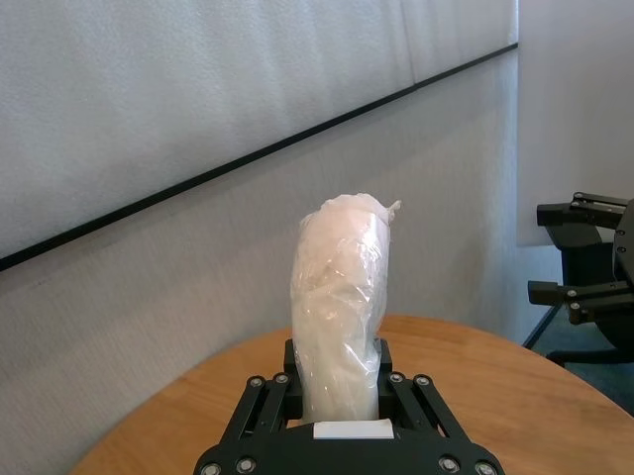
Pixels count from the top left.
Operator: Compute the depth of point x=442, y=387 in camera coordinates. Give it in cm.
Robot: 40.4 cm
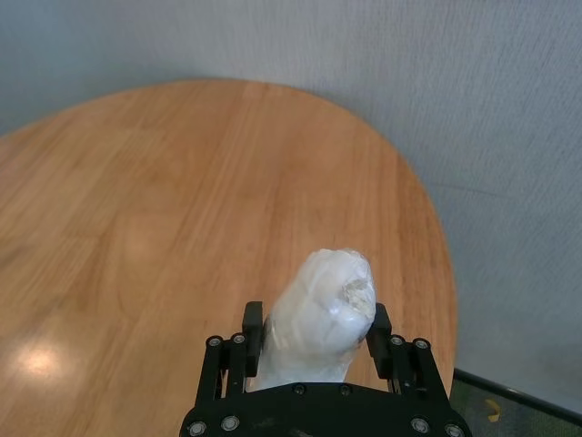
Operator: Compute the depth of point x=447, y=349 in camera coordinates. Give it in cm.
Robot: 23.5 cm
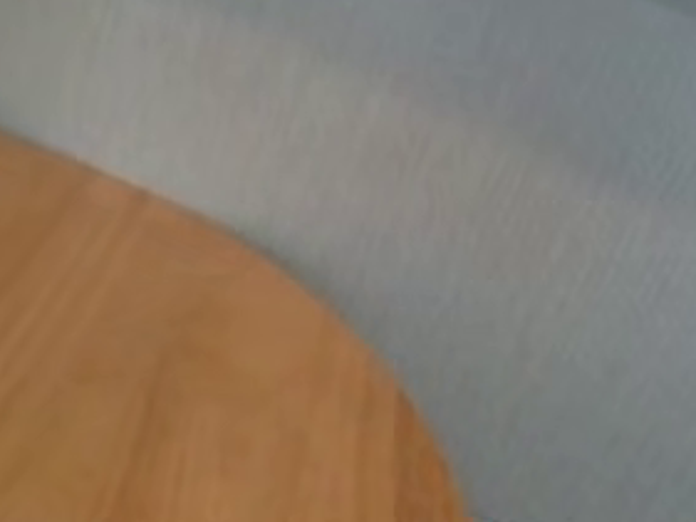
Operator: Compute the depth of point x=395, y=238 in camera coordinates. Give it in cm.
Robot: 56.8 cm
